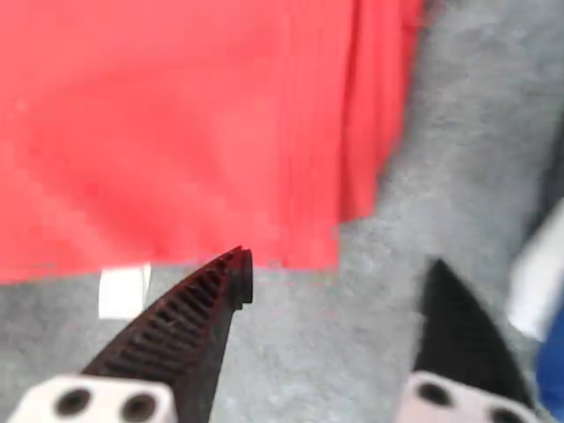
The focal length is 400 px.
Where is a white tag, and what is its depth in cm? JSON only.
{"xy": [124, 291], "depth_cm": 18.2}
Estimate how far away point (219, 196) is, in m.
0.158
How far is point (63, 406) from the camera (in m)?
0.071
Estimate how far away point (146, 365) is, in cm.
8.3
